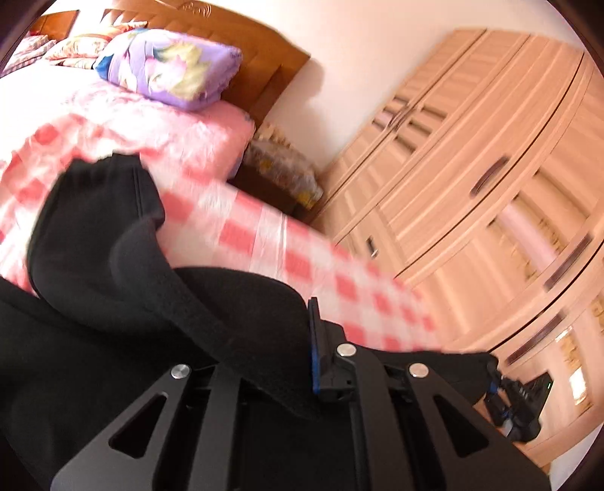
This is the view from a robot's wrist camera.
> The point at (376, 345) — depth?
About 0.385 m from the camera.
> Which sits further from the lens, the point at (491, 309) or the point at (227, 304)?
The point at (491, 309), I'd say.
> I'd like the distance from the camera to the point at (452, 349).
I'd say 0.508 m.
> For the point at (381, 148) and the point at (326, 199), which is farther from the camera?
The point at (326, 199), I'd say.
